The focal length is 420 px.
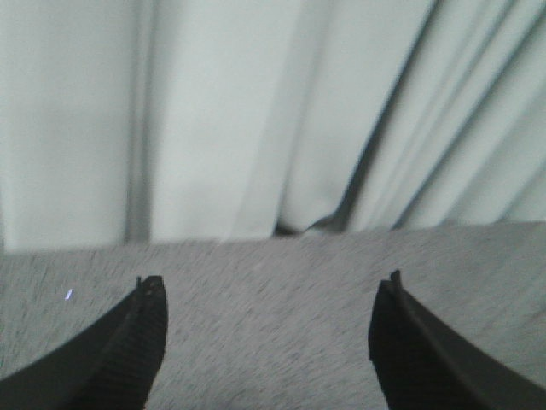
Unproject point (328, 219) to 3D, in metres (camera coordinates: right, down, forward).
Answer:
(0.067, 0.039, 0.510)

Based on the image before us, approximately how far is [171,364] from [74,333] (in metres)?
0.072

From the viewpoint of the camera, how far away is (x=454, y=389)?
0.071m

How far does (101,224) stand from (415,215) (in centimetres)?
37.5

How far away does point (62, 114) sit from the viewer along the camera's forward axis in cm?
27.2

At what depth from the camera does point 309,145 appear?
43.0 centimetres

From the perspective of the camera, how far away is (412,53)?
38.4 cm

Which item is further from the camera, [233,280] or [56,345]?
[233,280]

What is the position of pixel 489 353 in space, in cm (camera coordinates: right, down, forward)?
(20.7, 15.9, 40.8)

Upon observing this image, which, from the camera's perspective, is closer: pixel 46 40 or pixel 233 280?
pixel 46 40

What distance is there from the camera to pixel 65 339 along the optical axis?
29.7 cm

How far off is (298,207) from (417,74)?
18.7 centimetres

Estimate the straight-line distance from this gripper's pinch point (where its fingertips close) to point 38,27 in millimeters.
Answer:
213

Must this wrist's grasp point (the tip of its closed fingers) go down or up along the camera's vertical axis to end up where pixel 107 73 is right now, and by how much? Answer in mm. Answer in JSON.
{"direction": "up", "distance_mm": 107}

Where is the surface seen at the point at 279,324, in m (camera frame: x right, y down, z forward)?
(0.005, 0.116, 0.359)

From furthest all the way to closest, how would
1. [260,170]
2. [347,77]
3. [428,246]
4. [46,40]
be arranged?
[428,246] → [347,77] → [260,170] → [46,40]

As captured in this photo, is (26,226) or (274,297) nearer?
(26,226)

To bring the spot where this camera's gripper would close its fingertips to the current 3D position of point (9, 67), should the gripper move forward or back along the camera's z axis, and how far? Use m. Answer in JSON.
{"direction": "forward", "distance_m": 0.125}

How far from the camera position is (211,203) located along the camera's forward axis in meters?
0.370

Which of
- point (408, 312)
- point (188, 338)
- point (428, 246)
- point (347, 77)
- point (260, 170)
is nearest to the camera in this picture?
point (408, 312)

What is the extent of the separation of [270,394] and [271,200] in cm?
16.4

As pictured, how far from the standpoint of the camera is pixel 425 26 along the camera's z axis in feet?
1.207

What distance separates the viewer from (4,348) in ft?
0.919

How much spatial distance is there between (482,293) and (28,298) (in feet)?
1.474

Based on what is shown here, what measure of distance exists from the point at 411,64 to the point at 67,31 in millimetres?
288

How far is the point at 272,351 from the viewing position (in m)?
0.337

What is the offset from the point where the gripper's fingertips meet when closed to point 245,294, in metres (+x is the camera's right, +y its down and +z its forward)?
(-0.025, 0.061, 0.258)
